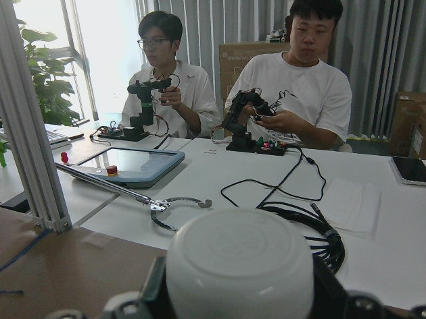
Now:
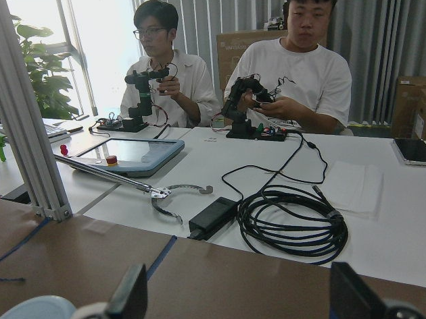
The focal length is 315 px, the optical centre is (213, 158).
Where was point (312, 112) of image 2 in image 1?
[311, 127]
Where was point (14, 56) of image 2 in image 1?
[22, 71]
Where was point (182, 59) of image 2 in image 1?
[185, 70]
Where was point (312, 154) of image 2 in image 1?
[310, 169]
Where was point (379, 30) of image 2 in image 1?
[380, 45]
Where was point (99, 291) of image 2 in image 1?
[96, 307]
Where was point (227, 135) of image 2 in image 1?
[227, 148]
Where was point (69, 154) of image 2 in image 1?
[69, 162]
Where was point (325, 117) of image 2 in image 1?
[325, 132]
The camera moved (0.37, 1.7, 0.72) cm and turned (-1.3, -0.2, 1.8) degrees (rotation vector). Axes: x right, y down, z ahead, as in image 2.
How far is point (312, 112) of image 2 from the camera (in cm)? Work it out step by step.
Match in image 1: (311, 127)
Lens distortion: small
With the camera's turn undone = (311, 127) rotated by (1.3, 0.2, -1.8) degrees = (311, 117)
Parallax in y = 117 - 112 = 5 px, too small to triangulate
Depth ≈ 129.0 cm
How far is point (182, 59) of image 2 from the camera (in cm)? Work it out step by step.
Match in image 1: (185, 70)
Lens distortion: small
With the camera's turn undone = (185, 70) rotated by (1.3, 0.2, -1.8) degrees = (183, 63)
Parallax in y = 63 - 59 = 4 px, too small to triangulate
Depth ≈ 155.5 cm
